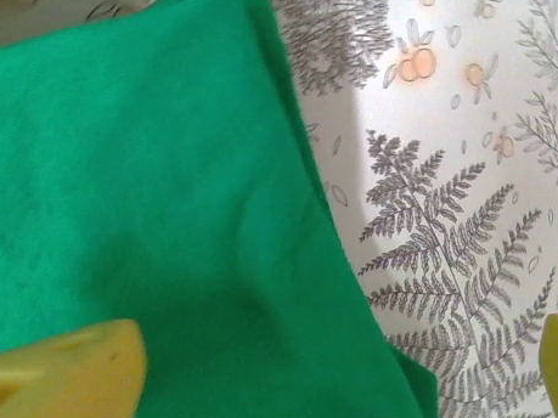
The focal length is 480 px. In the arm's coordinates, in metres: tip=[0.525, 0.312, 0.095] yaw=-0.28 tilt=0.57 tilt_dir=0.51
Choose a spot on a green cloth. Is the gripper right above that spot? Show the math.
Green cloth: at (131, 170)
Where the gripper would land: (265, 269)
Offset right in the image ≈ -0.036 m
Offset up in the image ≈ 0.032 m
Image right, in the arm's axes = (cos(yaw), sin(yaw)) = (cos(-0.28), sin(-0.28)) = (0.961, -0.276)
Image up, in the arm's axes = (-sin(yaw), cos(yaw)) = (0.276, 0.961)
Move = offset right · image right + offset up · image up = -0.036 · (0.961, -0.276) + 0.032 · (0.276, 0.961) = (-0.026, 0.041) m
Target = tip + move = (0.525, 0.312) + (-0.026, 0.041) = (0.499, 0.353) m
Distance to move = √((-0.026)² + 0.041²) = 0.049 m
Lined up (within 0.02 m)? 0.049 ≥ 0.02, so no
